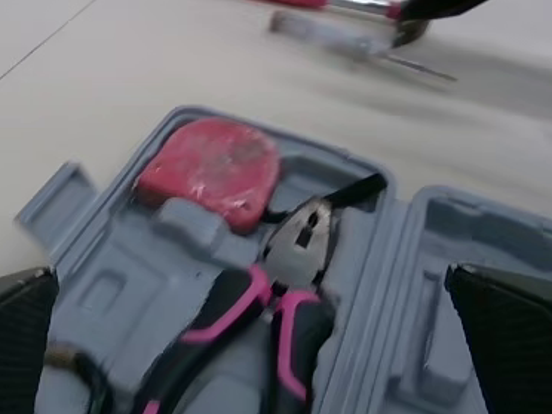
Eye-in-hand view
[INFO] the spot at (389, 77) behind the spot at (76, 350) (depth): 17.9 cm.
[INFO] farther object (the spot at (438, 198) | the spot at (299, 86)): The spot at (299, 86).
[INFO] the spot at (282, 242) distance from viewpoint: 25.7 cm.
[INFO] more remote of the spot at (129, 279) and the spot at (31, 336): The spot at (129, 279).
